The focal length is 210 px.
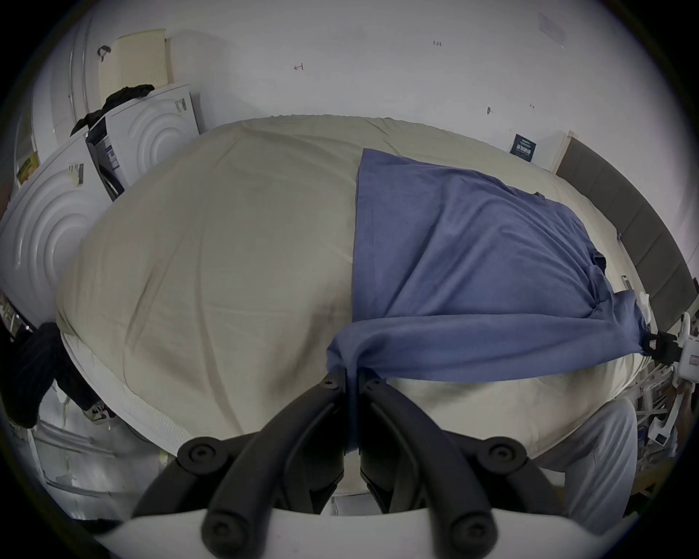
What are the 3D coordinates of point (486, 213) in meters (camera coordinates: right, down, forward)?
(0.219, -0.108, 0.273)

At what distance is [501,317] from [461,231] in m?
0.124

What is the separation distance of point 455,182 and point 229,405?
43.6 centimetres

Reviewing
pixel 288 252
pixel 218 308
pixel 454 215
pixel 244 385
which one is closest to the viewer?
pixel 244 385

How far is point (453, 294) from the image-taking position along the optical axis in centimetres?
19.2

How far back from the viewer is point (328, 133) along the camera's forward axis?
489mm

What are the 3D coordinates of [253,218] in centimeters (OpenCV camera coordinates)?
(-12.8, -8.2, 24.8)

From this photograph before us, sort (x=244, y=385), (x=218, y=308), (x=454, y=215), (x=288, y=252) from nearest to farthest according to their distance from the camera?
(x=244, y=385) → (x=218, y=308) → (x=288, y=252) → (x=454, y=215)

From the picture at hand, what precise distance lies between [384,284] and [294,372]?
11.3cm

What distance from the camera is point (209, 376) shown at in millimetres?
138

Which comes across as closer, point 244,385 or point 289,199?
point 244,385

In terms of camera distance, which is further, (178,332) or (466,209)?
(466,209)

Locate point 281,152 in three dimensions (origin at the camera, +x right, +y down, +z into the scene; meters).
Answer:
(-0.149, -0.282, 0.384)

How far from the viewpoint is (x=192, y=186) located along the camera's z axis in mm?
315

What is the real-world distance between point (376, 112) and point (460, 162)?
663mm

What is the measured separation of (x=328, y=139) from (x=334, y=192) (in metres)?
0.280

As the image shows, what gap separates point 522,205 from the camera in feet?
1.035

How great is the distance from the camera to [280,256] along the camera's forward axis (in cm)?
21.3

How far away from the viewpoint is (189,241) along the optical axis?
22.3 centimetres

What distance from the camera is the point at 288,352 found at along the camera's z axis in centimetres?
15.8

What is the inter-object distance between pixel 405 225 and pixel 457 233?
7.0 cm

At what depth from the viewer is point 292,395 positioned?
139mm

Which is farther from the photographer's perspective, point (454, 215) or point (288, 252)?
point (454, 215)
